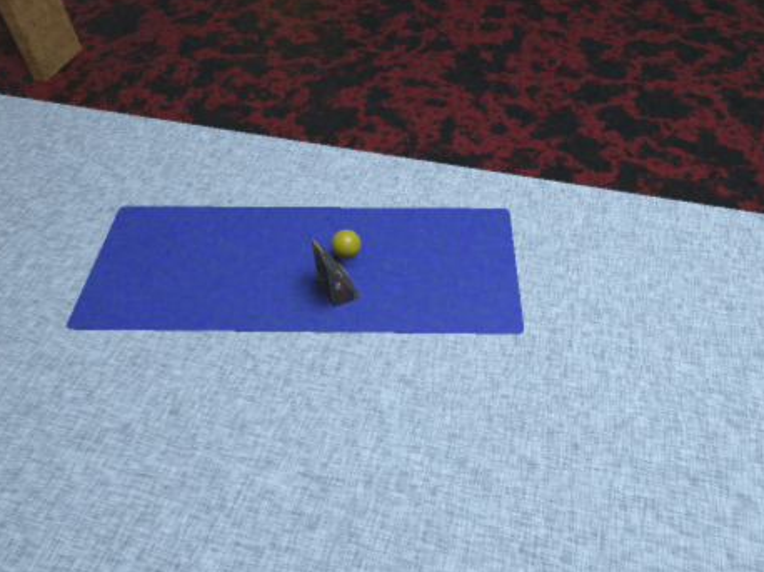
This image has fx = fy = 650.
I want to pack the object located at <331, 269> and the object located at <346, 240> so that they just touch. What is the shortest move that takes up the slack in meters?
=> 0.010
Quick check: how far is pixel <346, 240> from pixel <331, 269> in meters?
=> 0.078
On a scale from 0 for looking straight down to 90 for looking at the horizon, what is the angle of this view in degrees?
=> 40
